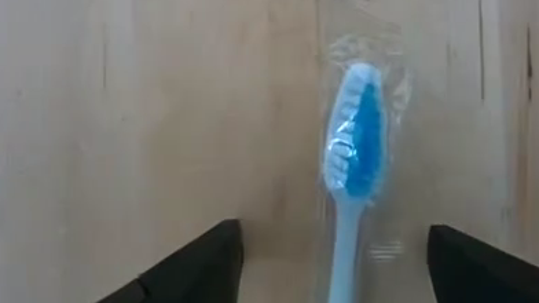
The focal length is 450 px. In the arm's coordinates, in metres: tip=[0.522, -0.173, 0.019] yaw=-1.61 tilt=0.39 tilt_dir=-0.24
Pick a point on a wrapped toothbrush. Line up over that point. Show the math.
Wrapped toothbrush: at (354, 146)
Going straight down, the gripper lands at: (335, 241)
Offset right in the picture: about 0.004 m
Offset up in the picture: about 0.023 m
Picture right, in the arm's axes = (cos(yaw), sin(yaw)) = (cos(-1.61), sin(-1.61)) = (-0.039, -0.999)
Picture up, in the arm's axes = (-sin(yaw), cos(yaw)) = (0.999, -0.039)
Move = offset right * picture right + offset up * picture up = 0.004 * (-0.039, -0.999) + 0.023 * (0.999, -0.039) = (0.023, -0.005) m
New position = tip + move = (0.522, -0.173) + (0.023, -0.005) = (0.545, -0.178) m
Distance to move = sqrt(0.023^2 + (-0.005)^2) = 0.024 m
Already lined up (within 0.02 m)? 0.024 >= 0.02, so no
